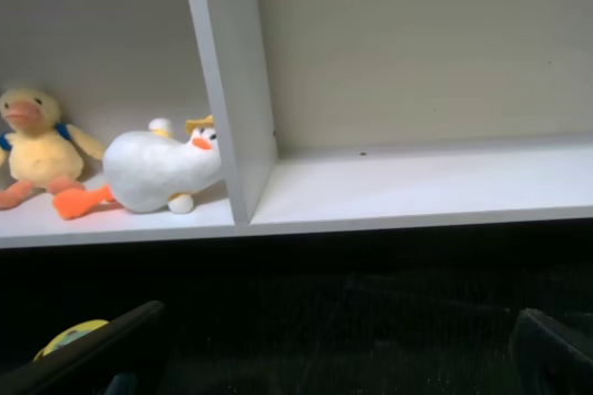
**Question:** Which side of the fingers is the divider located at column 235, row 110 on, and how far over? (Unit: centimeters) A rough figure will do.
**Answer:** Left by 9 centimeters.

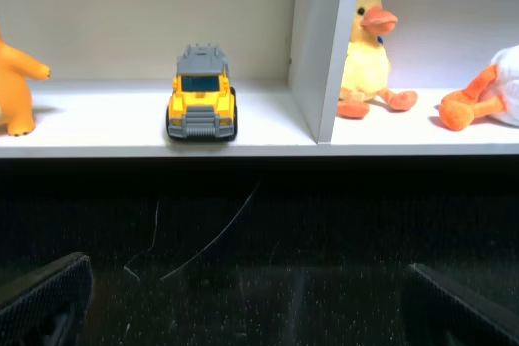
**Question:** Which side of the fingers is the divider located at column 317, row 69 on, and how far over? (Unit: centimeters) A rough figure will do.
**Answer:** Right by 6 centimeters.

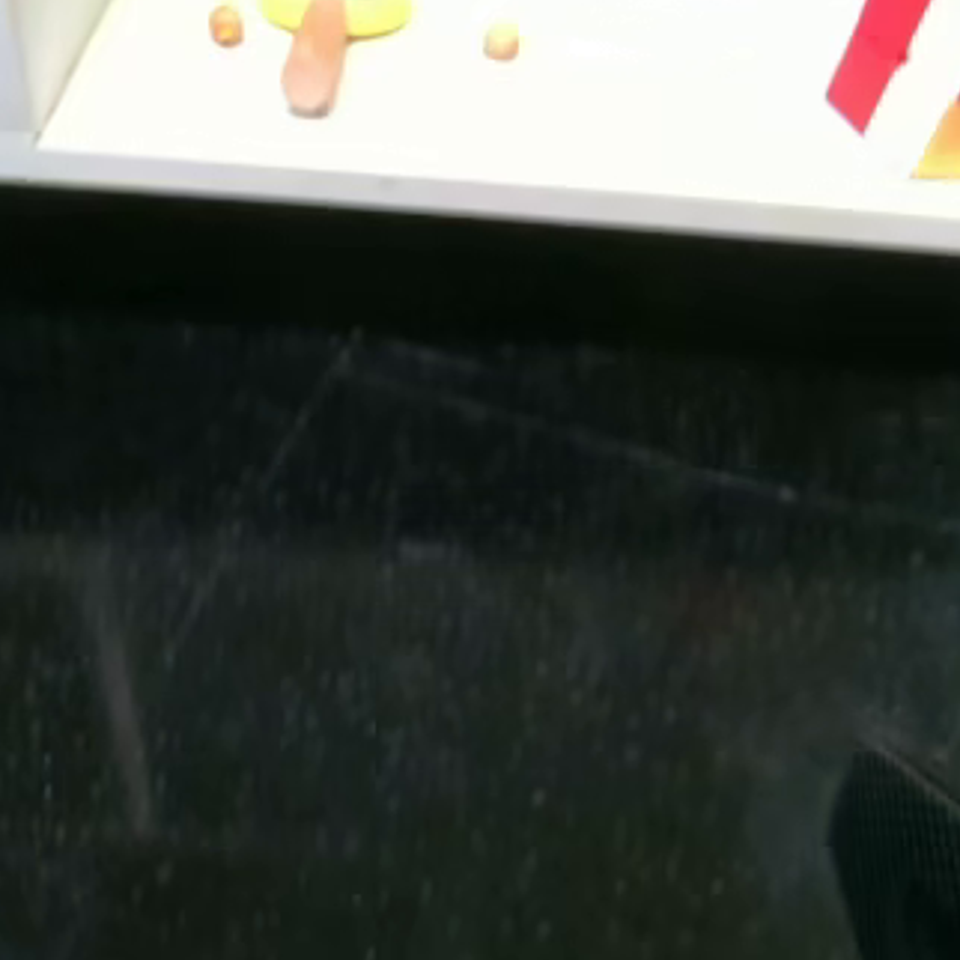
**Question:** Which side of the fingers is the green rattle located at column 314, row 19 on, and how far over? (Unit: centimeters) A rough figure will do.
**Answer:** Left by 2 centimeters.

